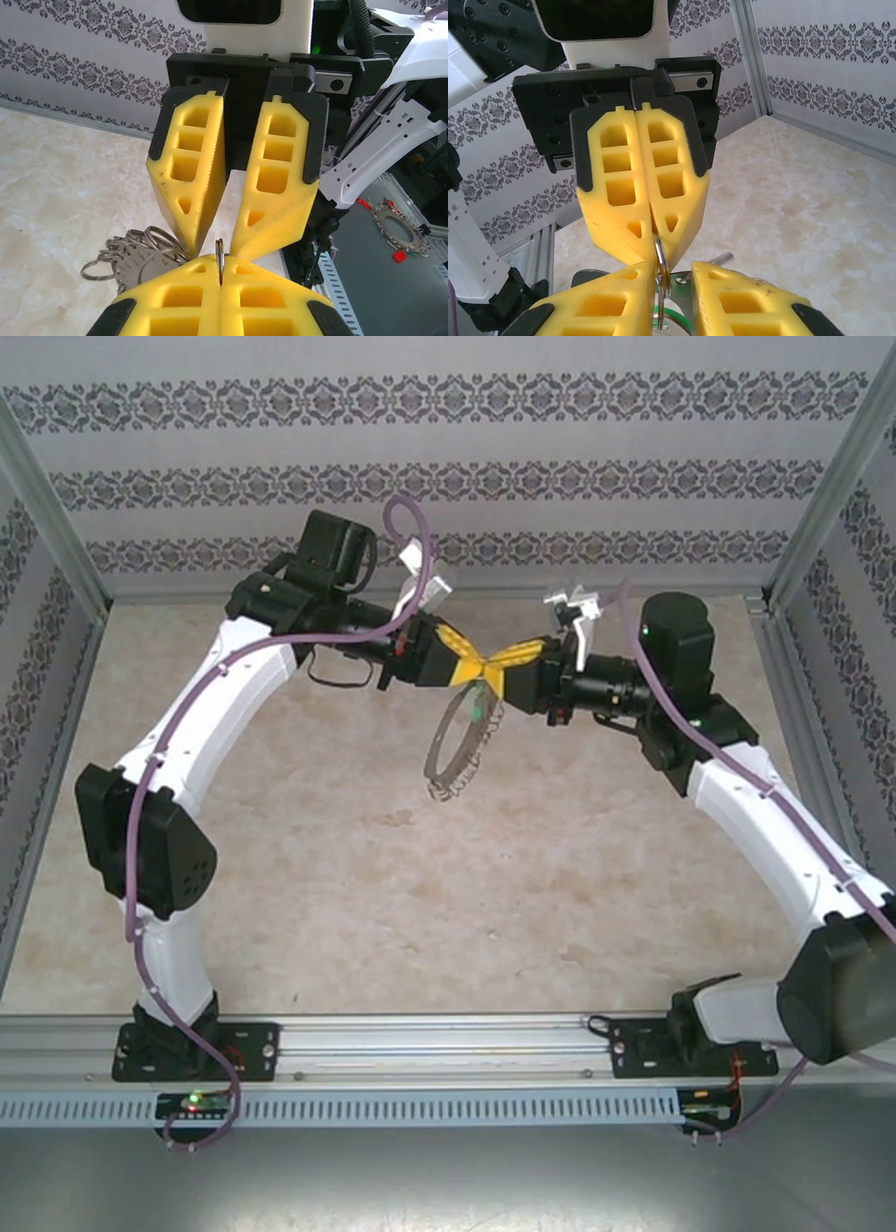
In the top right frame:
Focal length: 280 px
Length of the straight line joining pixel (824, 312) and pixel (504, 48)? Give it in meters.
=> 0.453 m or so.
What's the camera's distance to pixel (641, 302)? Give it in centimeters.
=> Somewhere near 6.5 cm.
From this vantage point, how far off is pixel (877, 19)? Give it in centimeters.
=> The depth is 45.2 cm.
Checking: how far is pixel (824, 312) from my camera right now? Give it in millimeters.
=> Estimated at 363 mm.
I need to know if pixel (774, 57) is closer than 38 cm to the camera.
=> no
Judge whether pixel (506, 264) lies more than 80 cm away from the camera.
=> no
